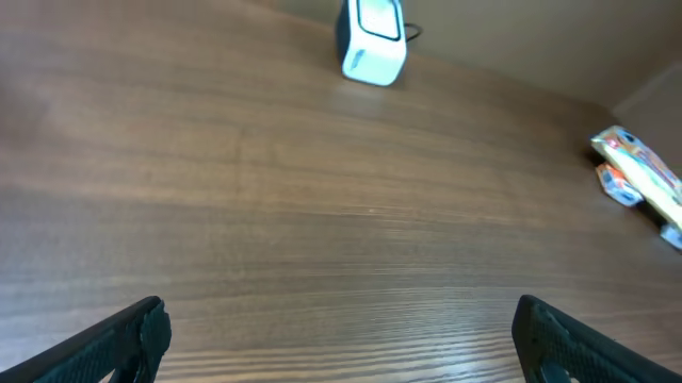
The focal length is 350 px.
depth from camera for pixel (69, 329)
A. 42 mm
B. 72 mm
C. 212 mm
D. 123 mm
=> C
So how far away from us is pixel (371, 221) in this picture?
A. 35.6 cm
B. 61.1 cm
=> A
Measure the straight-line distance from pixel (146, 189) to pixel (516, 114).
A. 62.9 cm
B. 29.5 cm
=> A
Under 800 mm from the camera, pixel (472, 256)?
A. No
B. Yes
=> B
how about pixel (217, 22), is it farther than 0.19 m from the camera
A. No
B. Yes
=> B
